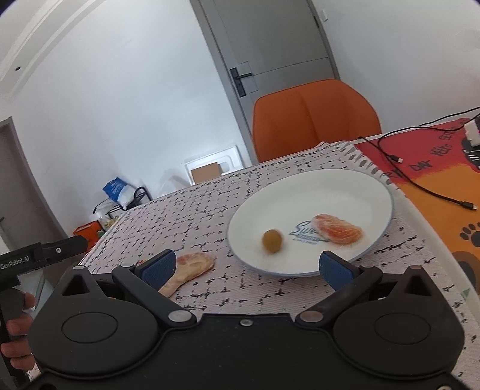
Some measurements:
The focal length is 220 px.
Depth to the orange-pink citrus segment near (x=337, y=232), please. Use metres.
0.229 m.
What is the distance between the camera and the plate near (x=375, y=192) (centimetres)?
24.8 cm.
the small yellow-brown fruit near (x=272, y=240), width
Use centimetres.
2.6 cm.
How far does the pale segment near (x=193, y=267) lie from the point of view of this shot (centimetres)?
27.9 cm.
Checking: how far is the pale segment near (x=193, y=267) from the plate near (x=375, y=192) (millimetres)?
252 mm.
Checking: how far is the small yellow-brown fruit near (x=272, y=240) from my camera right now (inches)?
10.2 in.
